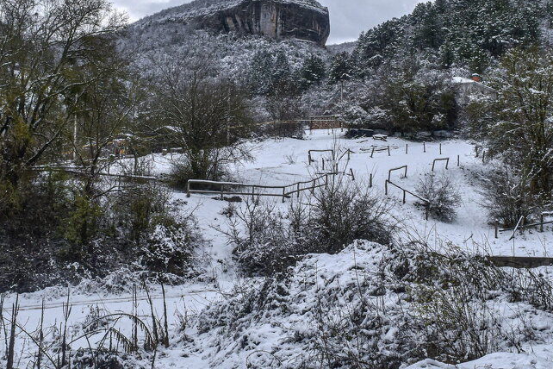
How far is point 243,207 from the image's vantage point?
1947cm

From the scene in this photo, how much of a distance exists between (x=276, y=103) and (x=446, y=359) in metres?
48.8

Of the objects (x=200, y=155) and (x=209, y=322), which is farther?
(x=200, y=155)

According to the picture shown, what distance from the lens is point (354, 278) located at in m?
7.39

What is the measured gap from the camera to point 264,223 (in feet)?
53.6

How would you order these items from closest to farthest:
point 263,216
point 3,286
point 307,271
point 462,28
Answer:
point 307,271
point 3,286
point 263,216
point 462,28

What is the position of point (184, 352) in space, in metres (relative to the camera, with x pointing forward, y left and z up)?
(7.38, 1.32, -2.34)

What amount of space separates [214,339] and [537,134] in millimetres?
20568

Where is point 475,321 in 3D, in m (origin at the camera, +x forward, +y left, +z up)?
(5.44, -2.04, -1.37)

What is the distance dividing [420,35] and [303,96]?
666 inches

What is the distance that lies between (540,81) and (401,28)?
159 ft

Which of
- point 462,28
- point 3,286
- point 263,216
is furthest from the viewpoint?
point 462,28

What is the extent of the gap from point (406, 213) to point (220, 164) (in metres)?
9.23

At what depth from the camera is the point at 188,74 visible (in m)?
28.2

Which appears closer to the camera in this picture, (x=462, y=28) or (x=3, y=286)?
(x=3, y=286)

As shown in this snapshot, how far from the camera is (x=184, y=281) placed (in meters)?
15.7

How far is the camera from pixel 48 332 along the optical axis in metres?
9.33

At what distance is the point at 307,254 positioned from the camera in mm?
11732

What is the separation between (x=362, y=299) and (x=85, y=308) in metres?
8.50

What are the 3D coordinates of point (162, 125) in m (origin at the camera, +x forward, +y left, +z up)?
(23.18, 5.44, 2.85)

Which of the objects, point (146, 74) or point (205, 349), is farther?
point (146, 74)

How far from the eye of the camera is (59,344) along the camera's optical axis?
303 inches

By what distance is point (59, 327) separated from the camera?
9.33 m
